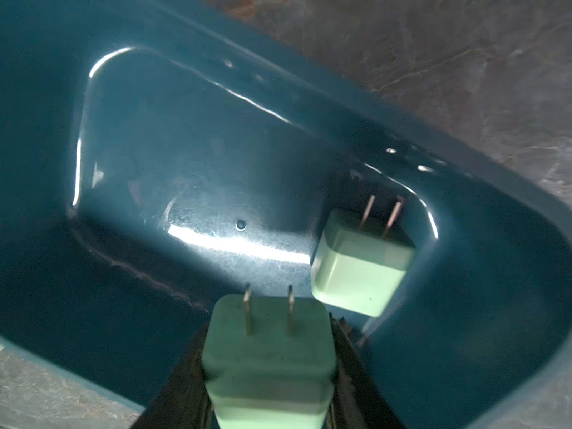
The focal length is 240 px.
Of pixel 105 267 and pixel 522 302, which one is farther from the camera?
pixel 105 267

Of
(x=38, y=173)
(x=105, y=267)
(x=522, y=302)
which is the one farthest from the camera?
(x=105, y=267)

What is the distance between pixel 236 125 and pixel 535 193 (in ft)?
0.391

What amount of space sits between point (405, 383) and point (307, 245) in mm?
88

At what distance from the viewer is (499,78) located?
0.122 m

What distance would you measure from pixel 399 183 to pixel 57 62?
7.47 inches

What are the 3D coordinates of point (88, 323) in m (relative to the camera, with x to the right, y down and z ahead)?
(-0.115, 0.059, 0.130)

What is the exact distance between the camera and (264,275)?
165mm

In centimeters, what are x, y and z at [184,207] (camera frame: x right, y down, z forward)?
(-6.6, -0.4, 15.0)

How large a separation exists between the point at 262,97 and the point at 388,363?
0.165 metres

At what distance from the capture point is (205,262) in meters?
0.163

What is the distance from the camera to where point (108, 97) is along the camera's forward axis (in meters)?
0.127

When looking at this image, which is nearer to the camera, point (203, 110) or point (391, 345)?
point (203, 110)

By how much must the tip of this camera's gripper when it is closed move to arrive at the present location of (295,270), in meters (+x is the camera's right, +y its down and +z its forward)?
(0.014, -0.014, 0.067)

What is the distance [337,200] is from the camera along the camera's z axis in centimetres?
14.5

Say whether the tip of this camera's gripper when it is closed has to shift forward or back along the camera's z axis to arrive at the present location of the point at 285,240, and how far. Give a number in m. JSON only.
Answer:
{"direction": "forward", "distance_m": 0.059}

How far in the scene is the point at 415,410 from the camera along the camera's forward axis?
129 mm

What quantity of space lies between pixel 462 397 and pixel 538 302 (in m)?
0.049

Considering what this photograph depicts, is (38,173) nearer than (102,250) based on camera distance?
Yes

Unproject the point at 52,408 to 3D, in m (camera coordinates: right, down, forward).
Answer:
(-0.250, 0.193, 0.237)

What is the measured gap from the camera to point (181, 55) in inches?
4.67

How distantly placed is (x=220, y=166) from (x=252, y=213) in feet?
0.109

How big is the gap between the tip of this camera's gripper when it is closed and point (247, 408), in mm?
23

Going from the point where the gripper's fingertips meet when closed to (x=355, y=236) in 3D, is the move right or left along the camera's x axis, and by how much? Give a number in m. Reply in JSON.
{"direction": "right", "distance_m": 0.043}

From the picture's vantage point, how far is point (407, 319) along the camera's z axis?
0.514 feet

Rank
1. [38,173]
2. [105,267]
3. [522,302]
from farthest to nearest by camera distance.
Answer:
[105,267]
[38,173]
[522,302]

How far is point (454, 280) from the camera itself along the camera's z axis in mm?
138
